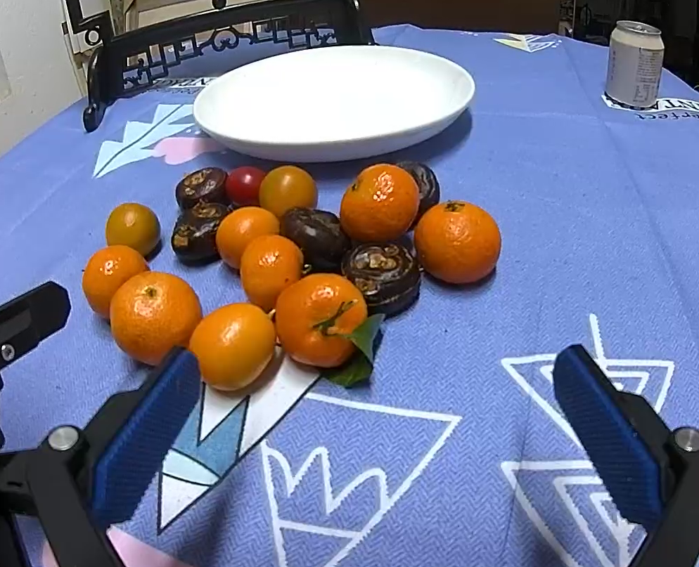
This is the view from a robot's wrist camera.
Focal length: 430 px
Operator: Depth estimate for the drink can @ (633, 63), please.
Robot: Approx. 33.4 cm.
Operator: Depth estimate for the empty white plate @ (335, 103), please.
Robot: Approx. 39.3 cm.
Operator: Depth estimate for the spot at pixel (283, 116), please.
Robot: Approx. 38.1 cm.
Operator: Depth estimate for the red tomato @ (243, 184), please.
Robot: Approx. 26.9 cm.
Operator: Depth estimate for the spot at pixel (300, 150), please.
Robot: Approx. 28.0 cm.
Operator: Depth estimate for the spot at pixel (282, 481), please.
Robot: Approx. 15.5 cm.
